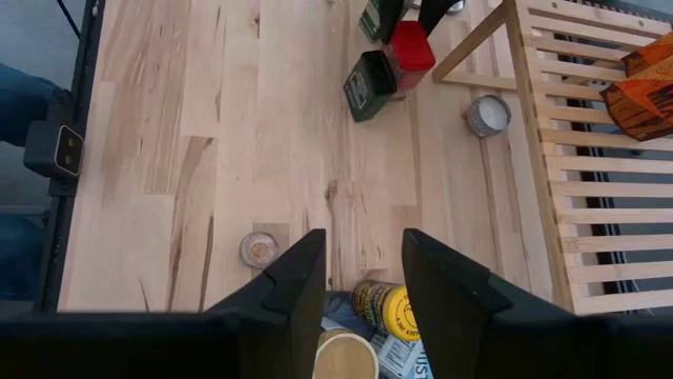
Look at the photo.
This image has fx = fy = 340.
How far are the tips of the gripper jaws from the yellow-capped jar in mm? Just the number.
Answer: 239
